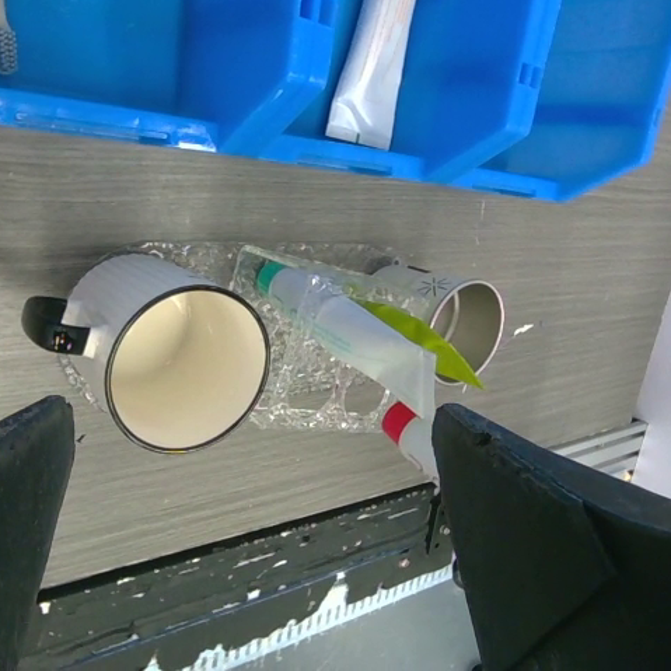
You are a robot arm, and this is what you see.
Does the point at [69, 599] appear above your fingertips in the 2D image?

no

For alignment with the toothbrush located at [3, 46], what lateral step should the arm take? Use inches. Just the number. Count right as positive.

-4.9

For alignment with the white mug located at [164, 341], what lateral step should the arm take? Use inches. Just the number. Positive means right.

-2.4

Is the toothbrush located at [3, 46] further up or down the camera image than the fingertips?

up

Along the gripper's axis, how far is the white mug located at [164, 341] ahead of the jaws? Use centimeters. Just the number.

17.1

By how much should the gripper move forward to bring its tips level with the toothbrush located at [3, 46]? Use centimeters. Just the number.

21.8

